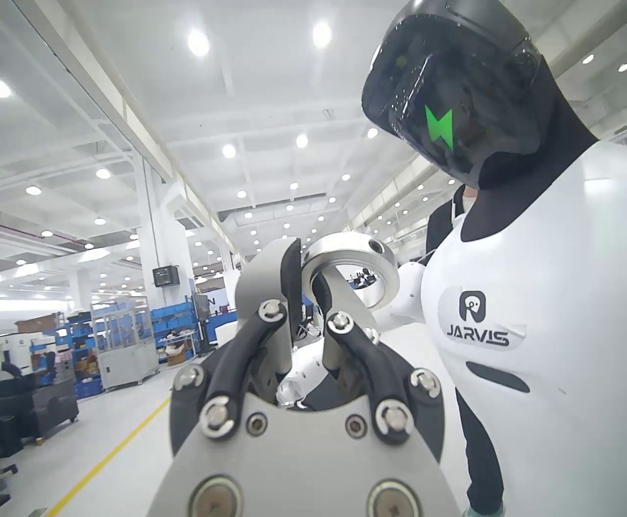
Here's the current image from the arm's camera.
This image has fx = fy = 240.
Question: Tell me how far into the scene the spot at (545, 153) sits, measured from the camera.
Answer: About 9.1 in.

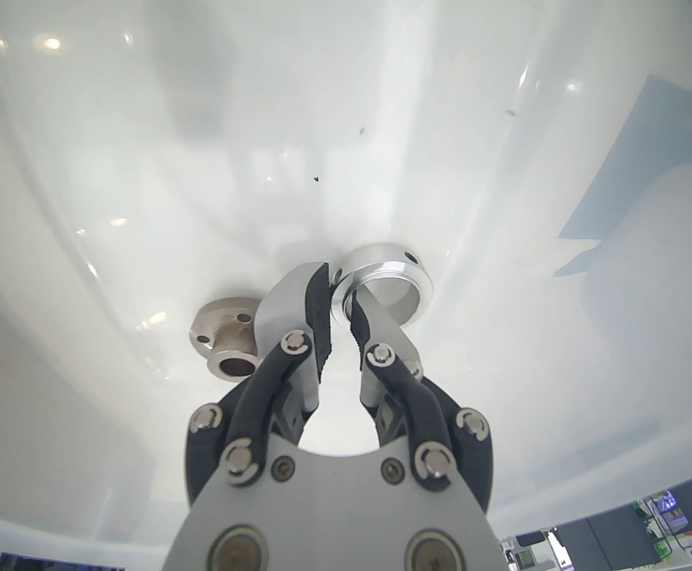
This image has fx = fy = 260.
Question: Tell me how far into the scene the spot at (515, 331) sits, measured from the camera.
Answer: About 6.8 in.

